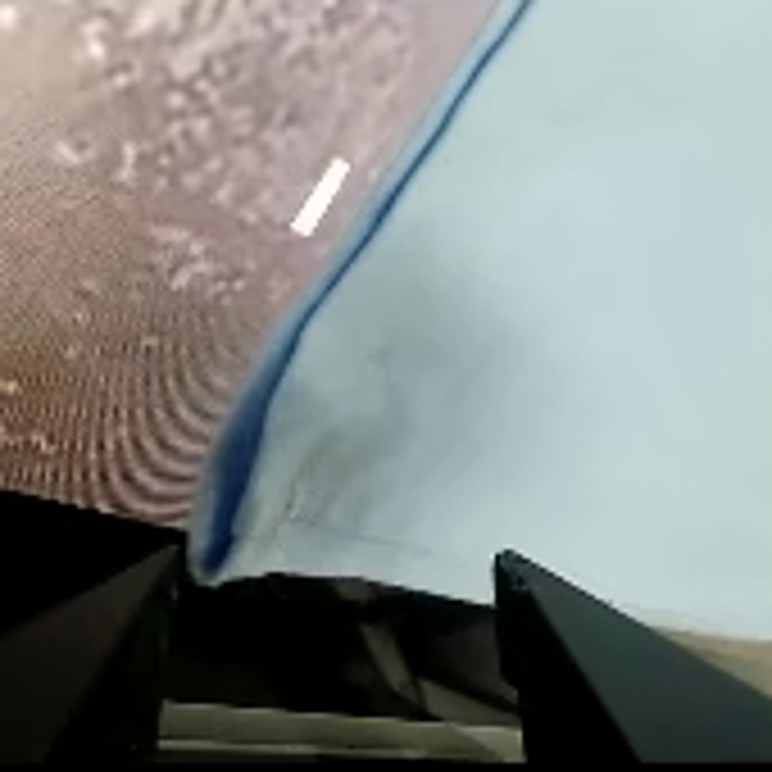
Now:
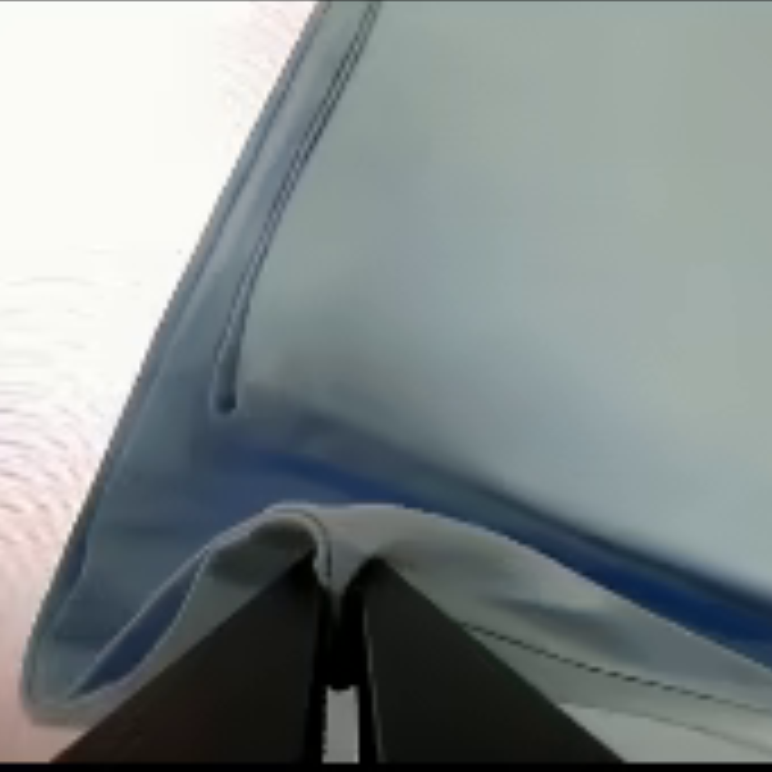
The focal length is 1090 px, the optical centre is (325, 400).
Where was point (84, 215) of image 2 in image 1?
out of view
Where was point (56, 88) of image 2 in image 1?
out of view
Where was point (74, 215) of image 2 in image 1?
out of view
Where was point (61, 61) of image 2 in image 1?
out of view
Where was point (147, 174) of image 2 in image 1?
out of view
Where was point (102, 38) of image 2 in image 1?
out of view
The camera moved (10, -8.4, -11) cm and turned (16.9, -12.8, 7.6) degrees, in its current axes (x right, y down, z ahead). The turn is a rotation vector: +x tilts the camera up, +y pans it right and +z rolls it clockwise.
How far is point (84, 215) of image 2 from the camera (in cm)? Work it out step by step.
Same point in image 1: out of view, so can't triangulate
Depth by eye ≈ 22.3 cm
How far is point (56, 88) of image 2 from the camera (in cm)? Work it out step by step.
Same point in image 1: out of view, so can't triangulate
Depth by eye ≈ 21.3 cm
